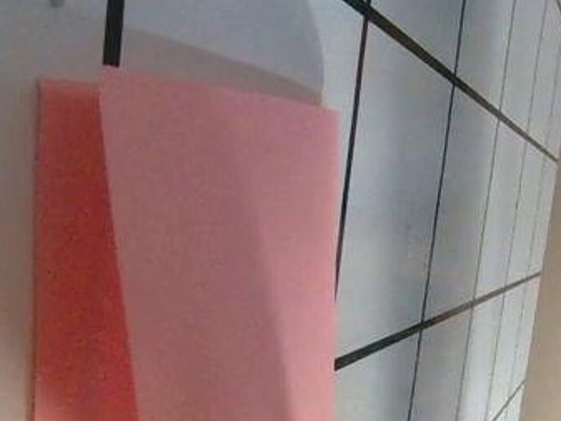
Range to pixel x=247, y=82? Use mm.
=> 134 mm
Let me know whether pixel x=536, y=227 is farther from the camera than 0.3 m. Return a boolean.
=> true
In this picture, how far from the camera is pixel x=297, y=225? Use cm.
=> 15.8 cm
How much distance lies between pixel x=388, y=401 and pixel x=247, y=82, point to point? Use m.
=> 0.159 m
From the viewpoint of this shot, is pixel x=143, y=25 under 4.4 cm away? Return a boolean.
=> false
